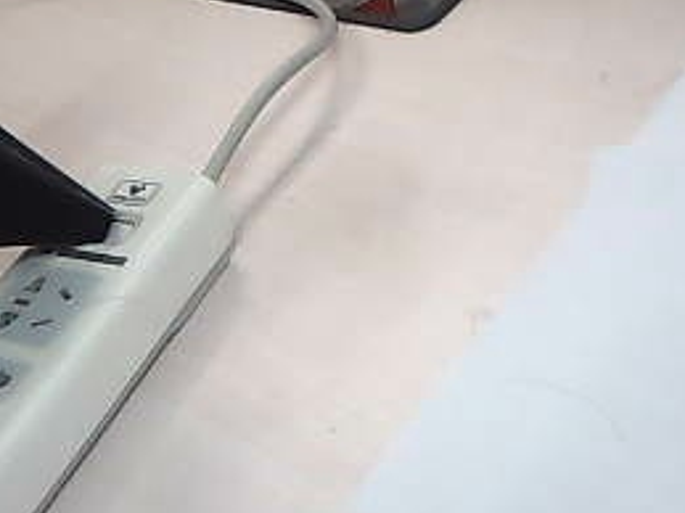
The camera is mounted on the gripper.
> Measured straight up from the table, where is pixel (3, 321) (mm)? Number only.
34
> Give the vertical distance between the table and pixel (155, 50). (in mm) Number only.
0
